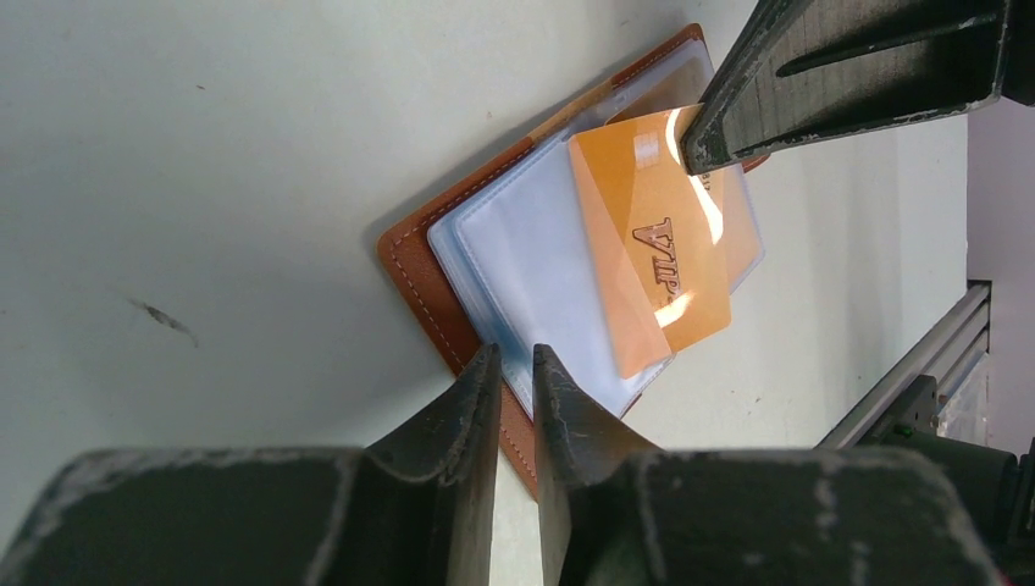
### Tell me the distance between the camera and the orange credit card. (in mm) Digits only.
175

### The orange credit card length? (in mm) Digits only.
84

